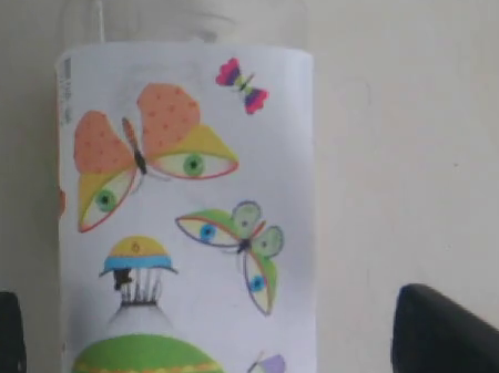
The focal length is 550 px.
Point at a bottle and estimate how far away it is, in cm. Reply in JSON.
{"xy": [182, 187], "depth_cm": 11.4}
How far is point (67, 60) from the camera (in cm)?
12.1
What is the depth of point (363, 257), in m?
0.198
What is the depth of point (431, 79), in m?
0.206
